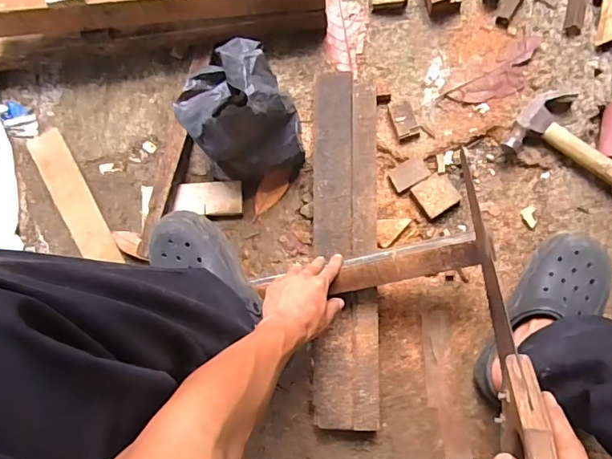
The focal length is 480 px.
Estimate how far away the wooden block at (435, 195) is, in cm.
77.9
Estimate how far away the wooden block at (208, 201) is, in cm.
81.8
